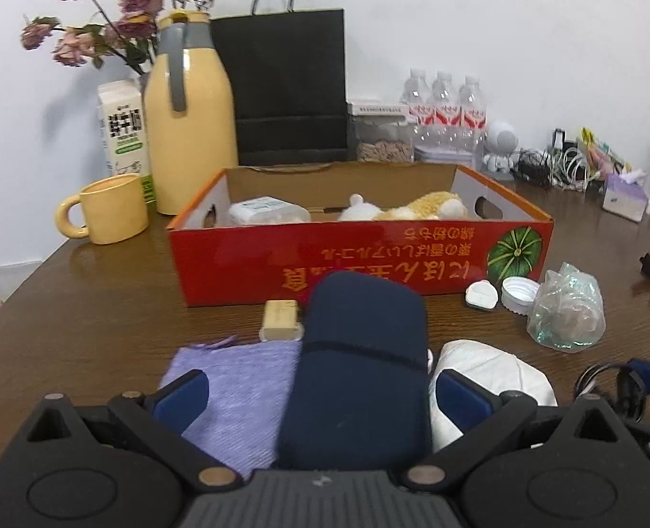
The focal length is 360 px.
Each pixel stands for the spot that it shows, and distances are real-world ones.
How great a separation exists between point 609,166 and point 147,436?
3.415 ft

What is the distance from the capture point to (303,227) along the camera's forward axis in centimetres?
25.4

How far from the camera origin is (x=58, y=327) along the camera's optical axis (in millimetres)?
259

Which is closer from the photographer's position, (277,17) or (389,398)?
(389,398)

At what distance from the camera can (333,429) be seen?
0.135m

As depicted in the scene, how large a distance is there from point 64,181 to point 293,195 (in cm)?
63.4

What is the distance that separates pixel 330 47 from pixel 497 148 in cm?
42.0

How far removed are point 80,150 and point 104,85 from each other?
26.1 centimetres

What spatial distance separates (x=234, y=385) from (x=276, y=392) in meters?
0.026

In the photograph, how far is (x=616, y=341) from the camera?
225 mm

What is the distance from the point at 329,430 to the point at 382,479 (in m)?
0.083

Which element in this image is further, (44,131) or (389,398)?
(44,131)

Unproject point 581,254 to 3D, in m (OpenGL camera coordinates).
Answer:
(0.334, 0.018, -0.377)

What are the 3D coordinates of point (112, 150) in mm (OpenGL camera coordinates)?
(-358, 197, -507)

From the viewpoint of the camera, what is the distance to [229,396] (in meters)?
0.188

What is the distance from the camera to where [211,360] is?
216 mm

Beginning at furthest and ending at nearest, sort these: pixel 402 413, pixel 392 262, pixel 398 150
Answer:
pixel 398 150
pixel 392 262
pixel 402 413

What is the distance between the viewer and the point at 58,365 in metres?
0.215

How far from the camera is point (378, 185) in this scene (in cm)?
47.5

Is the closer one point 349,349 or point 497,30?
point 349,349

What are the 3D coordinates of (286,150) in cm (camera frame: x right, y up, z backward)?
(-6.9, 20.3, -61.3)

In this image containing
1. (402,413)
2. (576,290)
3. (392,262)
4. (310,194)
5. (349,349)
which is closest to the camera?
(402,413)

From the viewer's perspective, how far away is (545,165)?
0.682 m
